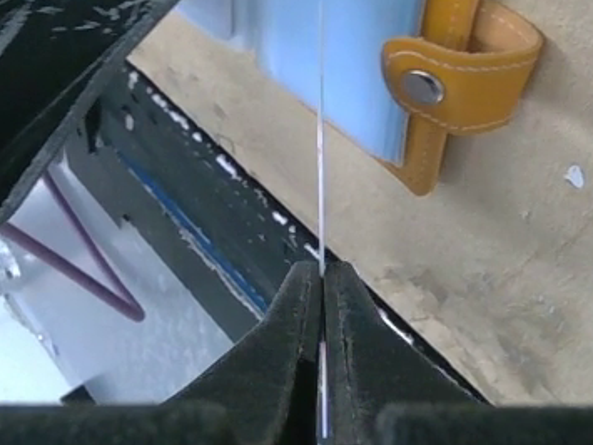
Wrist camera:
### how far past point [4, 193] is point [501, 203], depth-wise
28 millimeters

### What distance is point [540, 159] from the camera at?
175 millimeters

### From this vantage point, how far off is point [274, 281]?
316 millimeters

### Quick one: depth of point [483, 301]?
216 millimeters

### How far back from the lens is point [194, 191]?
345 millimeters

